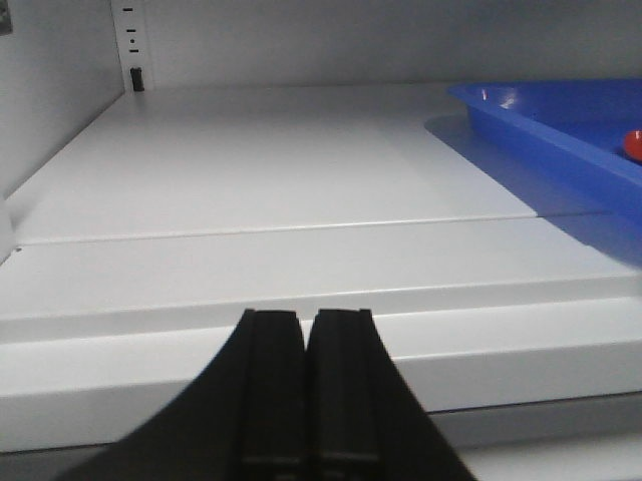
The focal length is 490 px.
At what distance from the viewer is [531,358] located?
0.159 meters

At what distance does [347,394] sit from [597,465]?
0.162m

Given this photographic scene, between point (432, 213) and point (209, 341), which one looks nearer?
point (209, 341)

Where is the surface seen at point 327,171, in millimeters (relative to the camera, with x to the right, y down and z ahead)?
(11, -27, 294)

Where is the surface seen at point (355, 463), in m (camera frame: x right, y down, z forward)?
(0.006, 0.035, 0.070)

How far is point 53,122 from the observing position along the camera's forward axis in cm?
33.1

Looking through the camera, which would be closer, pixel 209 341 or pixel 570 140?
pixel 209 341

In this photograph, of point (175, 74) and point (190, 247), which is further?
point (175, 74)

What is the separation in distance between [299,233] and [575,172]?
143 millimetres

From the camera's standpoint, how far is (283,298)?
0.175 metres

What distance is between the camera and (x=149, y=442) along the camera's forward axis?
0.068 metres

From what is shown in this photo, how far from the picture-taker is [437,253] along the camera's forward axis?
20.3cm

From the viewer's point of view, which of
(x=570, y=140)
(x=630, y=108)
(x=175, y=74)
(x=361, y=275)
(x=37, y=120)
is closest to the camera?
(x=361, y=275)

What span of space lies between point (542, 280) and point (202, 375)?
14.2 centimetres

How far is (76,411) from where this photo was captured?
146 mm

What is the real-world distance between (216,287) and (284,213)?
0.069m

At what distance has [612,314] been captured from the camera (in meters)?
0.171

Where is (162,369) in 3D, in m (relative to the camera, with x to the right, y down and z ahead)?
(-0.044, 0.045, 0.148)

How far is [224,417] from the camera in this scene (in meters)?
0.075

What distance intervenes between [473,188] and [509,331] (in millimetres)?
114

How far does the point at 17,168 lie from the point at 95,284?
13.2cm

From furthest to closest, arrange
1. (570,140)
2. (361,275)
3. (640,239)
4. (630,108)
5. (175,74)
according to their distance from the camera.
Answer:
(175,74) > (630,108) > (570,140) > (640,239) > (361,275)

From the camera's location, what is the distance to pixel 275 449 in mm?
72
